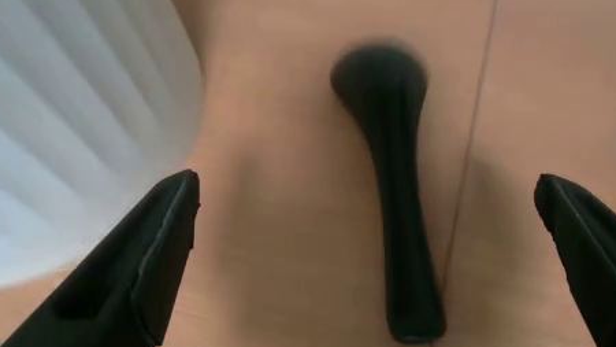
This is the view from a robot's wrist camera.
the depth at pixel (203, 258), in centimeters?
around 20.4 cm

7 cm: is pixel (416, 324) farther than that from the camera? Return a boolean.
true

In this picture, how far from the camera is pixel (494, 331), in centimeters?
around 18.0 cm

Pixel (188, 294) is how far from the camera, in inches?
around 7.7 in

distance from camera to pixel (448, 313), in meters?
around 0.184 m

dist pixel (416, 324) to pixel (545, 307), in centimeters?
around 6.0 cm

